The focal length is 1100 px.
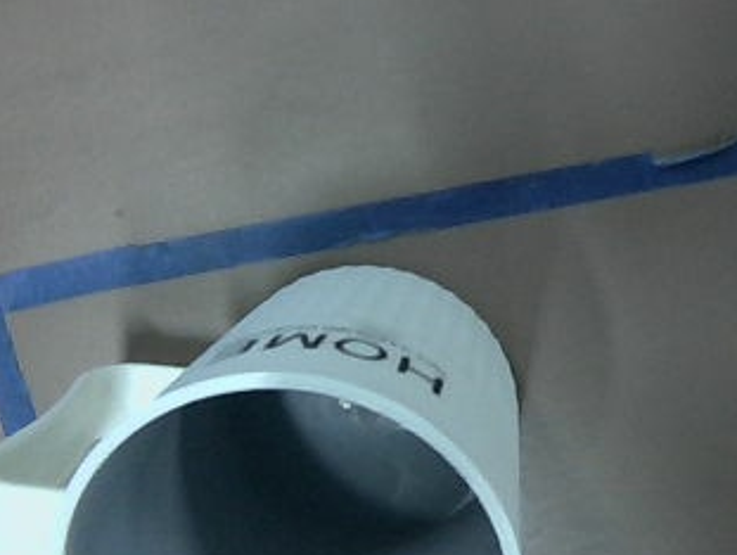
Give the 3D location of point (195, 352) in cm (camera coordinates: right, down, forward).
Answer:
(-4.0, 1.7, 26.2)

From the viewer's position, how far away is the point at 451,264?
0.804 feet

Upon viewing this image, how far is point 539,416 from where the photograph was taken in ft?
0.82

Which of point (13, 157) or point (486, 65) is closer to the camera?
point (486, 65)

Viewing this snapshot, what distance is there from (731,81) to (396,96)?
71 millimetres

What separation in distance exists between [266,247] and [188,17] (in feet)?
0.17

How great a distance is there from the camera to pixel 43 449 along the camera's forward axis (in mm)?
245

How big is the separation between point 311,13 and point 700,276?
10.2 cm

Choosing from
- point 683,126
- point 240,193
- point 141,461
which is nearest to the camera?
point 141,461

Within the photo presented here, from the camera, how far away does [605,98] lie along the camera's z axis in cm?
22.9

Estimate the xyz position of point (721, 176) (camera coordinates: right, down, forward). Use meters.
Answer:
(0.076, -0.022, 0.230)

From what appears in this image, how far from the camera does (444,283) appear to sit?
24.6 cm

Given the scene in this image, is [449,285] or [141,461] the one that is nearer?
[141,461]

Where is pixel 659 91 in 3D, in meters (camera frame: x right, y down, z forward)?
(0.062, -0.039, 0.227)

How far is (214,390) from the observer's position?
0.578ft

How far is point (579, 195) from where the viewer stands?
0.24m

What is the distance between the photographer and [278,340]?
19.4cm

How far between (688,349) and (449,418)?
3.41 inches

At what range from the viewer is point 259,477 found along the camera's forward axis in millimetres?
261

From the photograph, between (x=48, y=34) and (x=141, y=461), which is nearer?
(x=141, y=461)

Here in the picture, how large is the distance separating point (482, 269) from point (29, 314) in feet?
0.35

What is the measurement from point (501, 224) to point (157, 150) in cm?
7.8

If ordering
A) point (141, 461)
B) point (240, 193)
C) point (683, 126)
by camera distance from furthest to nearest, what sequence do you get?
1. point (240, 193)
2. point (683, 126)
3. point (141, 461)
